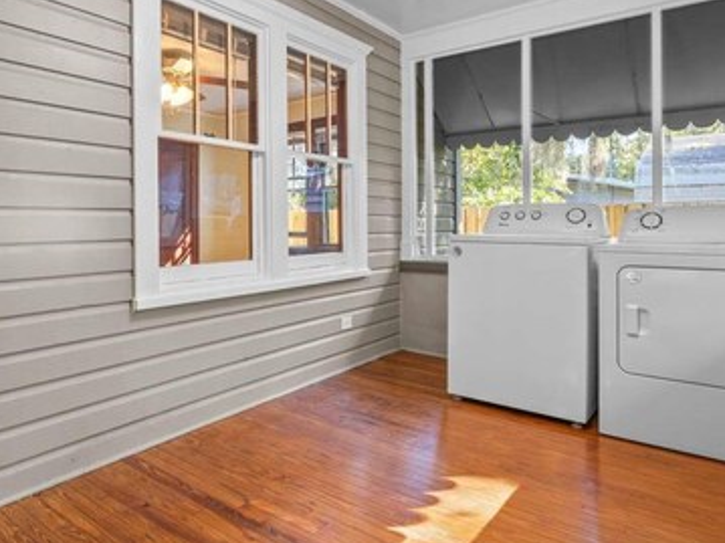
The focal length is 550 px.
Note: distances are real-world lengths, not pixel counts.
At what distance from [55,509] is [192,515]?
495 mm

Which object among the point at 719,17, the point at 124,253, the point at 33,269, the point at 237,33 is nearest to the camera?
the point at 33,269

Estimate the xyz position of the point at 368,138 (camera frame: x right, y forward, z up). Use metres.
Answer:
(0.02, 4.02, 0.99)

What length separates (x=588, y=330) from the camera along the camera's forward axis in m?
2.96

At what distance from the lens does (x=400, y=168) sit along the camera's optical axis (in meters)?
4.42

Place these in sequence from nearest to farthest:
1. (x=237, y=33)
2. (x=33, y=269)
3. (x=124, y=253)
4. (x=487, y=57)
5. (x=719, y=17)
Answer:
(x=33, y=269) → (x=124, y=253) → (x=237, y=33) → (x=719, y=17) → (x=487, y=57)

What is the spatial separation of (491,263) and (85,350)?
212 centimetres

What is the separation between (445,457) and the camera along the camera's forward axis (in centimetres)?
256

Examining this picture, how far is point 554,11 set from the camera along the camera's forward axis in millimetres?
3741

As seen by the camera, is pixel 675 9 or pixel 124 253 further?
pixel 675 9

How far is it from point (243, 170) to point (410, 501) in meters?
1.82

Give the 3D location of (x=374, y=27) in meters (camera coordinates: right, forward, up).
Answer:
(0.07, 4.00, 1.83)

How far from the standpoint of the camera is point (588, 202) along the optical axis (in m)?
3.61

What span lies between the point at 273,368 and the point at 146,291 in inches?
41.9

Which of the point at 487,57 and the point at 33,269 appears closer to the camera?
the point at 33,269

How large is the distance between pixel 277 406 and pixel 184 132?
157 centimetres

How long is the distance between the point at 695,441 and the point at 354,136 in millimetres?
2509

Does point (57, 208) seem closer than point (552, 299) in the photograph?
Yes

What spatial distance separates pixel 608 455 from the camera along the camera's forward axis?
2686mm

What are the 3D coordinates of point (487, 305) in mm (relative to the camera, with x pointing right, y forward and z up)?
(653, 3191, -174)

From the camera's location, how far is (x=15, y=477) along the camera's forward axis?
1879 mm

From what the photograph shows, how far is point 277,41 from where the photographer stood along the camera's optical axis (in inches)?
119

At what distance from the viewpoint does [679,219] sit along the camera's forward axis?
9.68ft
